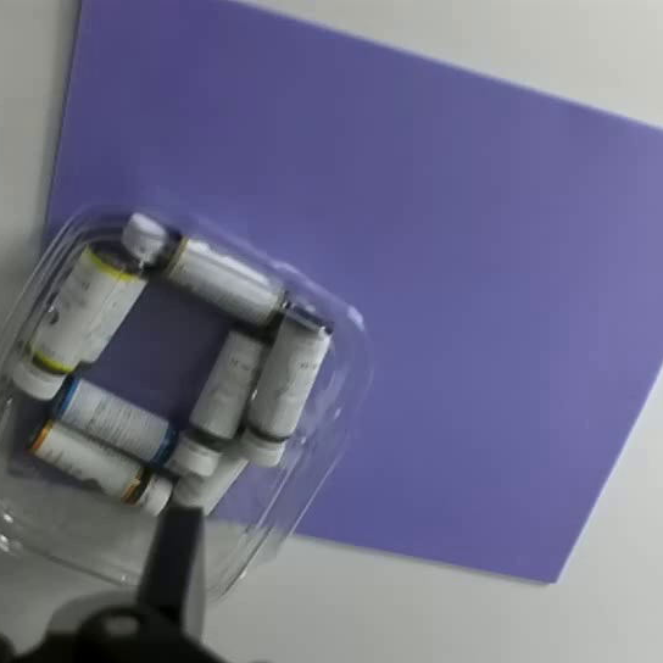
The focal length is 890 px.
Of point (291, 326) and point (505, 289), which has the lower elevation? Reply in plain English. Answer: It's point (505, 289).
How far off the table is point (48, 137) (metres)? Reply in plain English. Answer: Its height is 0.000 m.
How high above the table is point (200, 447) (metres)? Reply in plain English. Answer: It's 0.041 m up.
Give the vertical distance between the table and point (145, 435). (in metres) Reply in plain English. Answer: Its height is 0.025 m.
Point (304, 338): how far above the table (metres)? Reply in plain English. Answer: It's 0.046 m up.
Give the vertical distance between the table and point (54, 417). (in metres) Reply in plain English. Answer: Its height is 0.021 m.
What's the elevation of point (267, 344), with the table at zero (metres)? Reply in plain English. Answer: Its height is 0.027 m.
